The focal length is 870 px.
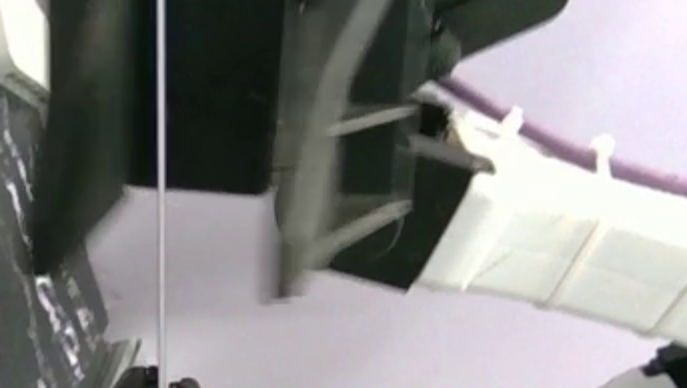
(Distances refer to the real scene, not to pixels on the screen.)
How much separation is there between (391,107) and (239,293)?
20.70 inches

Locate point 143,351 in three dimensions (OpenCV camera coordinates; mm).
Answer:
(-175, 138, 739)

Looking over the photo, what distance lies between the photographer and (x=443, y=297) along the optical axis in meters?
0.741

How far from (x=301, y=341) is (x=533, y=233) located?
0.419 meters

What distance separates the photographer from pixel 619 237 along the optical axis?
1.194ft

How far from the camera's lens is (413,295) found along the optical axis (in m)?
0.740

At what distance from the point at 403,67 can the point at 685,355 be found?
280 mm

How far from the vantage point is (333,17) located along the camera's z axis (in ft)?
0.636

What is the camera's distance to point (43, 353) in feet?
1.700

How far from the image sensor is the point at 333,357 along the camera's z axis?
752 millimetres

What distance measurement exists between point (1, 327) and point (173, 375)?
30.5cm

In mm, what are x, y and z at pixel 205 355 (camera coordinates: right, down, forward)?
(-121, 141, 746)

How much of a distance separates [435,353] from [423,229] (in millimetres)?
436

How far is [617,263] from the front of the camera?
371 millimetres

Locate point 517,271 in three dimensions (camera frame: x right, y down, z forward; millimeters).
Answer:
(68, 32, 365)

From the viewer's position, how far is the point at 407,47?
8.68 inches

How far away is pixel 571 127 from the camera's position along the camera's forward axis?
2.288 feet

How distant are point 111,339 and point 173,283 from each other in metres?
0.077
